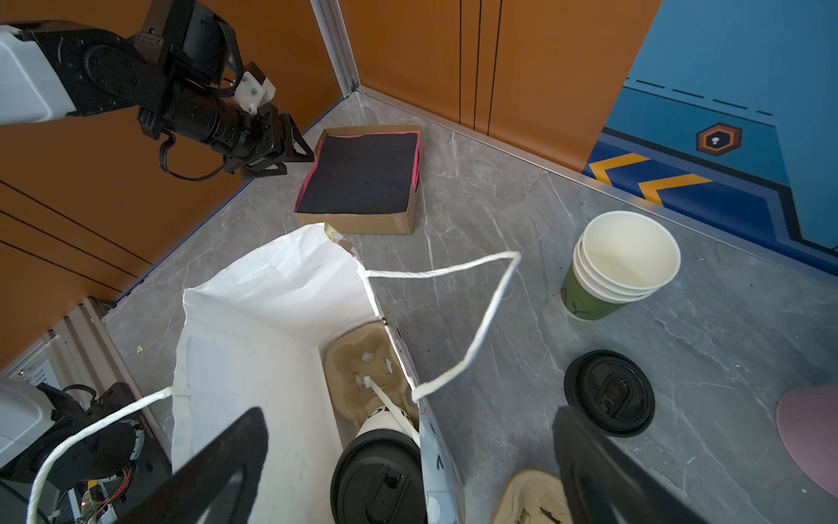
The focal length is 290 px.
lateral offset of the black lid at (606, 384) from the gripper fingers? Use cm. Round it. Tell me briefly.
Maybe 23 cm right.

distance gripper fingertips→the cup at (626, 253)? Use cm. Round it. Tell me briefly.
That's about 32 cm.

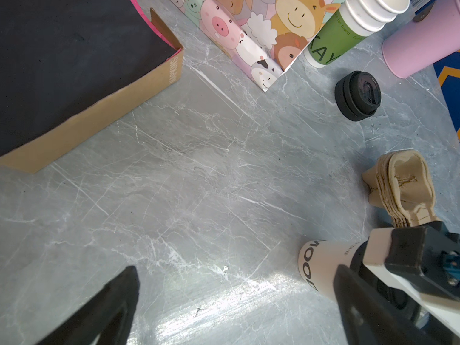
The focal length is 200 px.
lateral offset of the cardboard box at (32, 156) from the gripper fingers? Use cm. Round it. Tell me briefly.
Maybe 20 cm left.

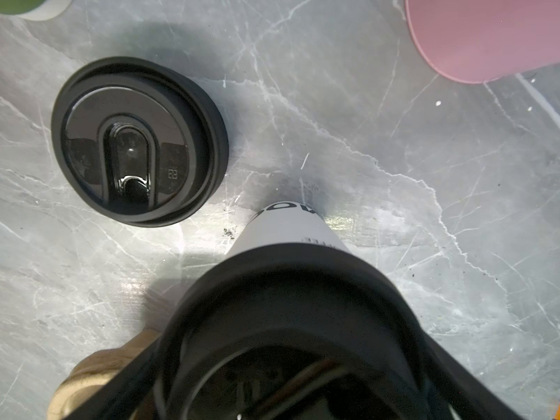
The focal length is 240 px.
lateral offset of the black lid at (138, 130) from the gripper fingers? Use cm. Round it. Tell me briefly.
Maybe 8 cm left.

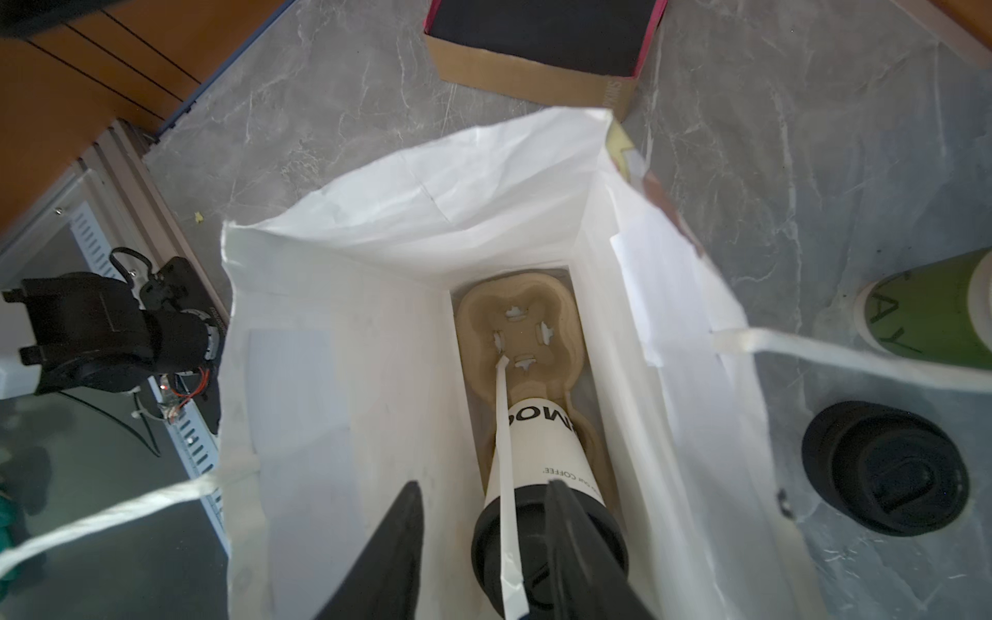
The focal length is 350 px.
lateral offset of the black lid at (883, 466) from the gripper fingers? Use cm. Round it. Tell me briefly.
Maybe 29 cm right.

